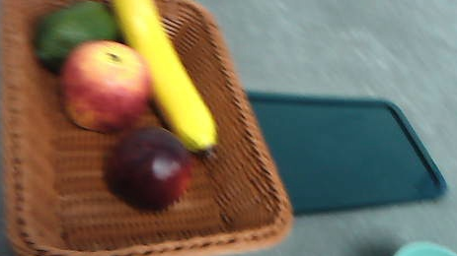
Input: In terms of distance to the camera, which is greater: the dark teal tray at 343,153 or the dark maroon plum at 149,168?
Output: dark teal tray
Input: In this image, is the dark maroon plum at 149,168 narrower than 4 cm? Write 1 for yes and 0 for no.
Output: 0
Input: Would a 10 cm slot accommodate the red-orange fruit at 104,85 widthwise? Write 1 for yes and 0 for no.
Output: 1
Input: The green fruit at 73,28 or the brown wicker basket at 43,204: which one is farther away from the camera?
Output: green fruit
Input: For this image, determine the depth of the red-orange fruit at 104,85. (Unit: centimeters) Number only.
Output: 34.4
